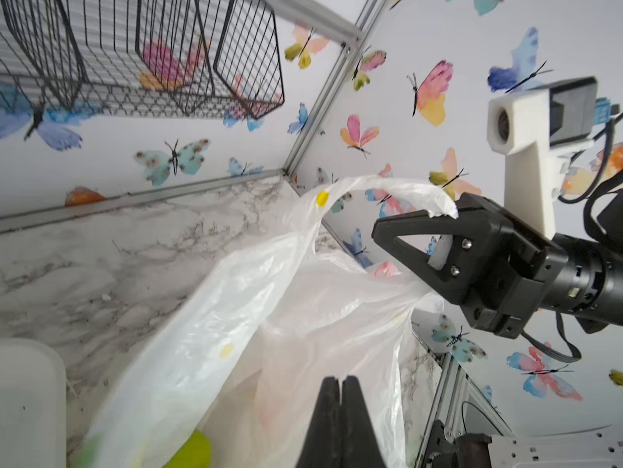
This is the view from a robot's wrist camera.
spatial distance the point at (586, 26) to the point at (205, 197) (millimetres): 794
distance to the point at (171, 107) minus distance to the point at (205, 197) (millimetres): -158
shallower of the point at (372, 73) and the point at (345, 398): point at (345, 398)
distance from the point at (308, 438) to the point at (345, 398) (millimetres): 18
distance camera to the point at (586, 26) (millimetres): 412
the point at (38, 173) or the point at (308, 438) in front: point at (308, 438)
